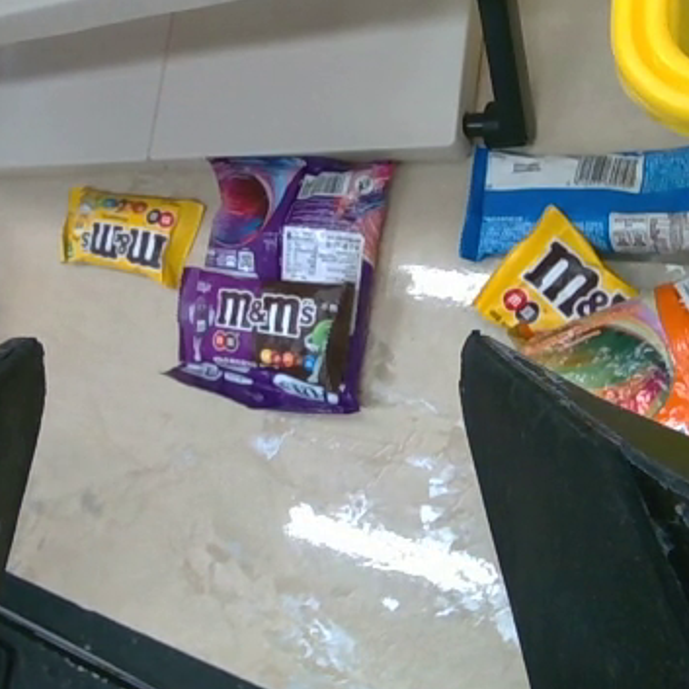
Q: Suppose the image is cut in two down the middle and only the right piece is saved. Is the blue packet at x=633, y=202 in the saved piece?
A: yes
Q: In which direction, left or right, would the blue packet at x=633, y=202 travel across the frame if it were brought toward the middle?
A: left
